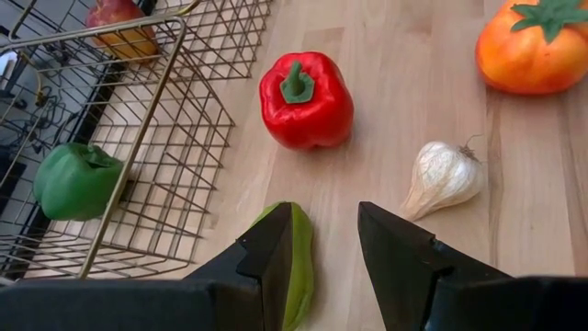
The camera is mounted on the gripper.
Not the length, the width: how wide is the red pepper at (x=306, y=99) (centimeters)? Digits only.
7.1

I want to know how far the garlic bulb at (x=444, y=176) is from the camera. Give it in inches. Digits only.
8.0

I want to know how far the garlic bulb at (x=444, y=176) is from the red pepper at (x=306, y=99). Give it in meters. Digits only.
0.114

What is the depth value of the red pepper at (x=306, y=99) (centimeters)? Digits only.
23.2

